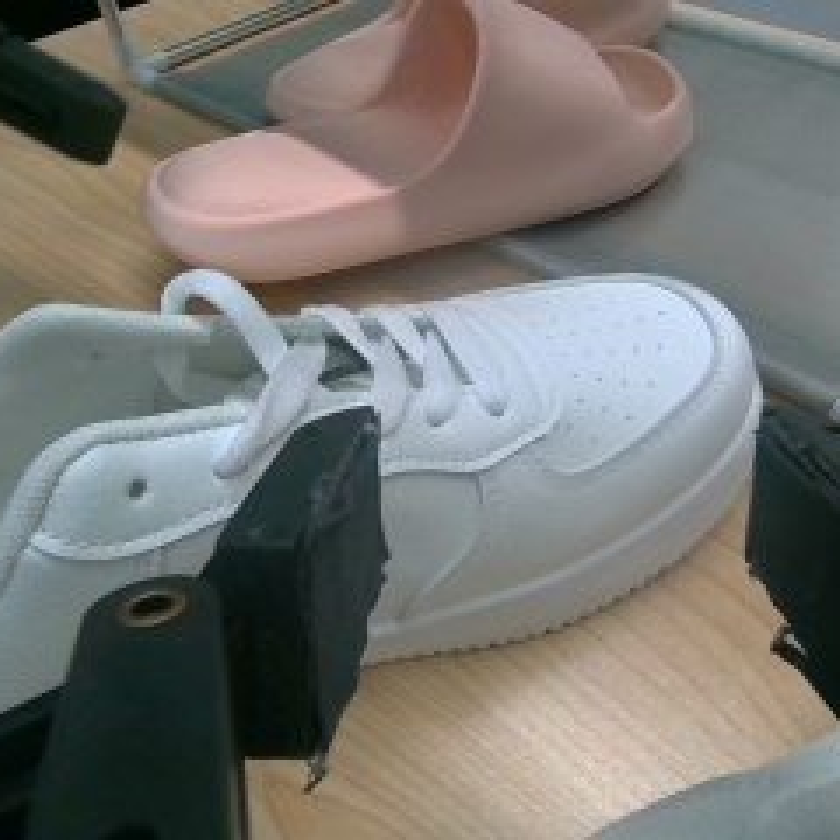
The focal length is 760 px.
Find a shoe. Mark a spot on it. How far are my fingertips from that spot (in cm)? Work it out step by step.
Where the fingertips would meet: at (562, 463), depth ≈ 11.2 cm
Shoe: at (523, 127), depth ≈ 30.2 cm
Forward = object depth - fingertip depth = 30.2 - 11.2 = 19.0 cm
Right of the fingertips ≈ -0.1 cm
Down from the fingertips ≈ -12.2 cm
Total distance = √(forward² + right² + down²) = √(19.0² + (-0.1)² + (-12.2)²) = 22.6 cm
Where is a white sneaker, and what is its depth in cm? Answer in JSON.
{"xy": [561, 393], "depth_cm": 19.0}
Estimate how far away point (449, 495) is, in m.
0.172
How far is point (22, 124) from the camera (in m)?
0.252
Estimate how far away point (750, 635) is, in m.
0.213
